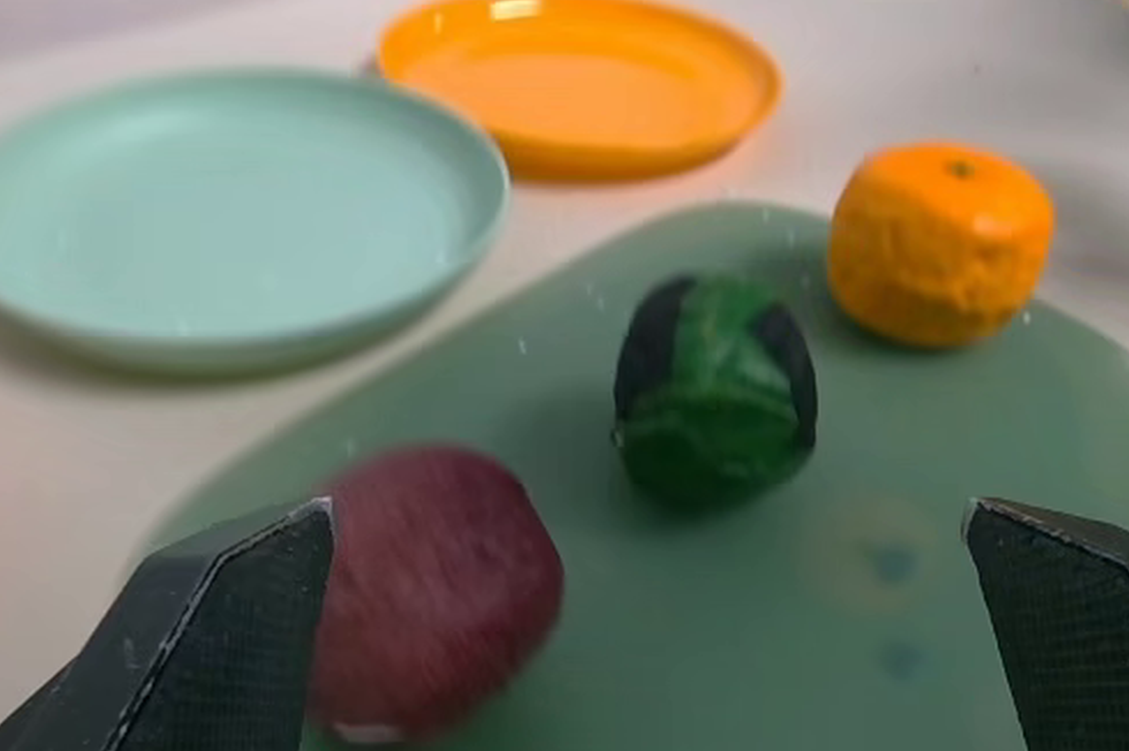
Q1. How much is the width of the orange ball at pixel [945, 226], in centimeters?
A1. ~6.6 centimeters

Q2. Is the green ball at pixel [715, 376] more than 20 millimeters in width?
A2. yes

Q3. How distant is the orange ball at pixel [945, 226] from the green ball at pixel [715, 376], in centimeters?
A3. ~11.3 centimeters

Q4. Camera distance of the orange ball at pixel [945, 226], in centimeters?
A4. ~27.3 centimeters

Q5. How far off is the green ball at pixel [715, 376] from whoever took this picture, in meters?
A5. ~0.211 meters

